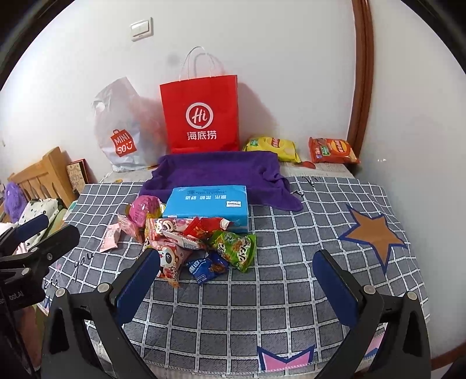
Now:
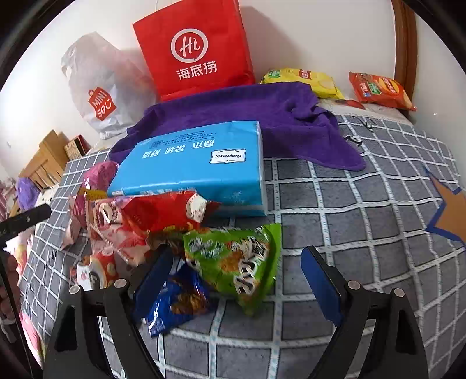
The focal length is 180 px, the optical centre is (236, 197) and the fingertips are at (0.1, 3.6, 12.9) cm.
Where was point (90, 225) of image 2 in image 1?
[154, 231]
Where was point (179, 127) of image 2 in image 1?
[188, 177]
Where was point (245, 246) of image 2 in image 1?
[242, 240]
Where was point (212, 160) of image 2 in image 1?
[226, 205]
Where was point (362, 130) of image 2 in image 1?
[307, 186]
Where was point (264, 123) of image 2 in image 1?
[245, 183]
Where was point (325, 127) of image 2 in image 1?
[280, 188]
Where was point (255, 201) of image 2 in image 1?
[244, 224]
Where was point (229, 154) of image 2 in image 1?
[234, 203]
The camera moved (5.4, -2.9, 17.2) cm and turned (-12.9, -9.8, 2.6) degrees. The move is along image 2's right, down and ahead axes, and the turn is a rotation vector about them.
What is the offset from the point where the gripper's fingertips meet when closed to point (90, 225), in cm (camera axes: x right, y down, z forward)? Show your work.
In image 1: (154, 231)
Lens distortion: too large to triangulate
Depth ≈ 13.4 cm
Right of the camera ≈ -14.6 cm
Down from the camera ≈ 2.7 cm
Offset = (right, down, depth) - fingertips = (-14.6, 2.7, 13.4) - (0.1, 3.6, 12.9) = (-14.7, -0.9, 0.5) cm
Is that point where the fingertips would close? no
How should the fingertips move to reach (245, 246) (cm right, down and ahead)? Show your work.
In image 1: (242, 240)
Lens distortion: small
Without the rotation = (242, 240) rotated by (12.9, 9.8, -2.6) degrees = (274, 198)
Disparity in y = 198 - 246 = -48 px
Pixels from centre = 198 - 197 = 1 px
Depth = (focal length * move down - pixels from centre * move ahead) / disparity = (180 * (-2.9) - 1 * 17.2) / (-48) = (-522 - 17.2) / (-48) = -539.2 / (-48) = 11.2 cm
Right of the camera = (x - centre x) * depth / focal length = (245 - 236) * 11.2 / 180 = 0.6 cm
Down from the camera = (y - centre y) * depth / focal length = (246 - 197) * 11.2 / 180 = 3.0 cm
Offset = (right, down, depth) - fingertips = (0.6, 3.0, 11.2) - (0.1, 3.6, 12.9) = (0.5, -0.6, -1.7) cm
Is that point where the fingertips would close? yes
